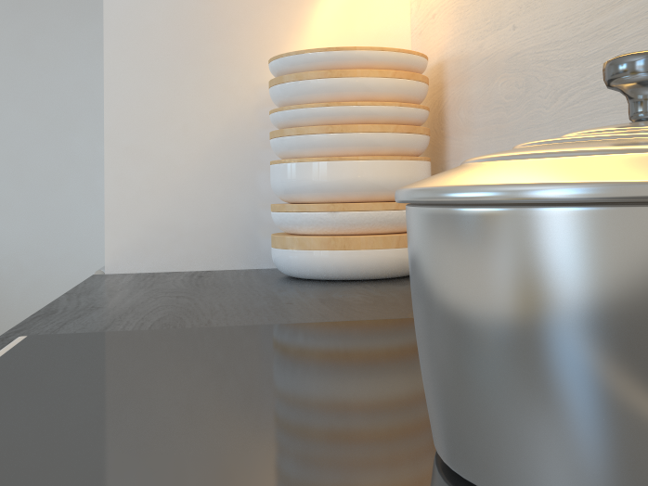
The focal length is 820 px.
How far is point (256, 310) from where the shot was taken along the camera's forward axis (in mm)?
970

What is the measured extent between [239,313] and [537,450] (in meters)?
0.65

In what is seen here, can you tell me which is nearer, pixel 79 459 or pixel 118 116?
pixel 79 459

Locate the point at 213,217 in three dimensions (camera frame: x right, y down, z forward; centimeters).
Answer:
(-20, -5, 150)

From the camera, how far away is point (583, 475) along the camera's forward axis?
310 millimetres

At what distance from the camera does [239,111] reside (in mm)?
1498

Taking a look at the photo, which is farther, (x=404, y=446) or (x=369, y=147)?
(x=369, y=147)

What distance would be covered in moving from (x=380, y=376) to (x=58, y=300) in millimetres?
646

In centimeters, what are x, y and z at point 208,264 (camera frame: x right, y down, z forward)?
(-21, 4, 151)

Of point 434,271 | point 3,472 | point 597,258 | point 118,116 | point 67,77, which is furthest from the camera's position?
point 67,77

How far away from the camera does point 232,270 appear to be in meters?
1.50

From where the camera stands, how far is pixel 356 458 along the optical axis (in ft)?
1.34

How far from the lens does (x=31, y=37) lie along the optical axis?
363cm

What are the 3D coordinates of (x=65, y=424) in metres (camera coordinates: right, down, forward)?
(-0.15, 0.10, 0.49)

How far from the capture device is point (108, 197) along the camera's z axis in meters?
1.47

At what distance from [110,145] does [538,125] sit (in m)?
0.82

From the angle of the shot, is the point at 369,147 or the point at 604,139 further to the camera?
the point at 369,147

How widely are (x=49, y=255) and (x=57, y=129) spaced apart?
1.84ft

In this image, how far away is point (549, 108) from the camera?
36.4 inches

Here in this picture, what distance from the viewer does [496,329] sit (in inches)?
12.8

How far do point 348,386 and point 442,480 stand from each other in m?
0.19

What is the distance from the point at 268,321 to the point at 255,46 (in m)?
0.76

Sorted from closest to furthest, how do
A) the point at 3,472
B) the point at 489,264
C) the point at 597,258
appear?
the point at 597,258, the point at 489,264, the point at 3,472
